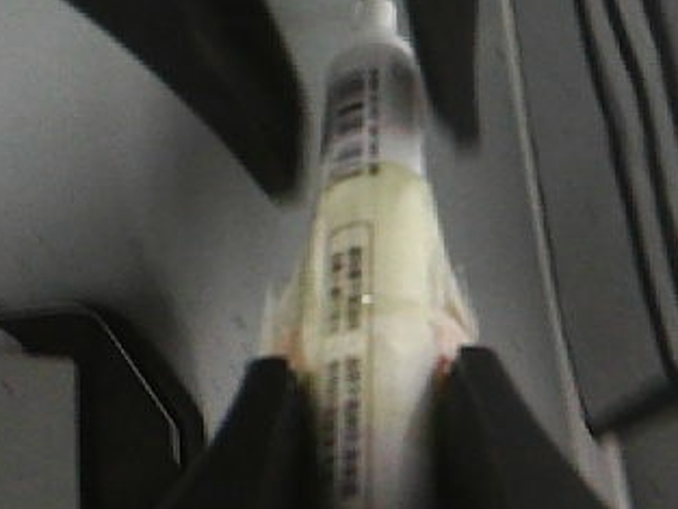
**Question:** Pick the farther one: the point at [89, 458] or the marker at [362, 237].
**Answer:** the point at [89, 458]

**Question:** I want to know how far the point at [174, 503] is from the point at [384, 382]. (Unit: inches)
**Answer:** 1.1 in

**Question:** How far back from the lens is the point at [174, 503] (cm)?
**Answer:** 8.7 cm

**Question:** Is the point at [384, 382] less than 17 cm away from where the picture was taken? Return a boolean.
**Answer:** true

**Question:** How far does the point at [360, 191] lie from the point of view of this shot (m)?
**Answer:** 0.129 m

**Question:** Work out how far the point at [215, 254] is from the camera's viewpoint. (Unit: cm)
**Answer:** 115.1 cm

